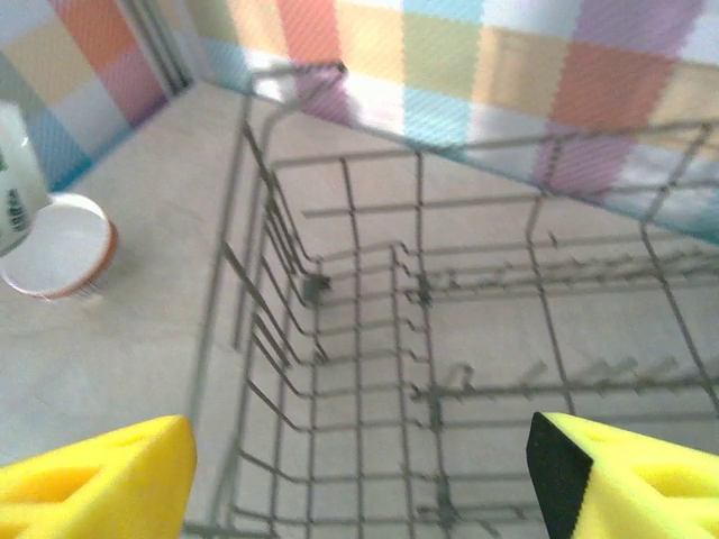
The depth at the surface at (27, 303) is 51.9 centimeters.
Of the surface at (683, 389) and the surface at (664, 210), the one sitting further away is the surface at (664, 210).
The real-world distance between the surface at (308, 478) and the surface at (369, 69) is approximately 46.8 centimeters.
The estimated depth of the surface at (380, 414) from the camera is 40.0 centimeters.
The camera sees the surface at (583, 337) at a depth of 41.7 centimeters.
